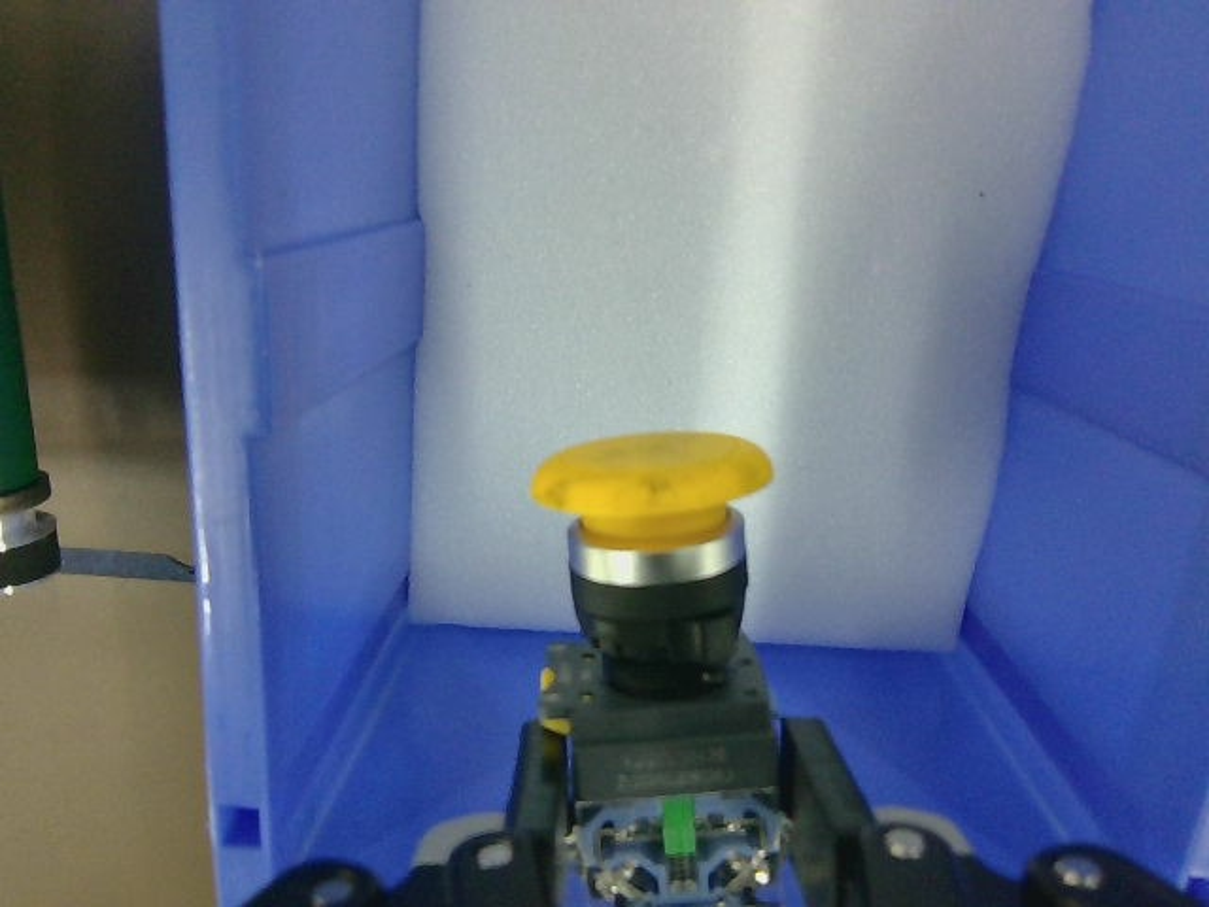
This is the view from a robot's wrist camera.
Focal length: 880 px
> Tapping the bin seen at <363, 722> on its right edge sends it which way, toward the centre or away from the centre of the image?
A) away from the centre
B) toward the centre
A)
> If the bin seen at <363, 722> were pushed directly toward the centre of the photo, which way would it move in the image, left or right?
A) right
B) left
A)
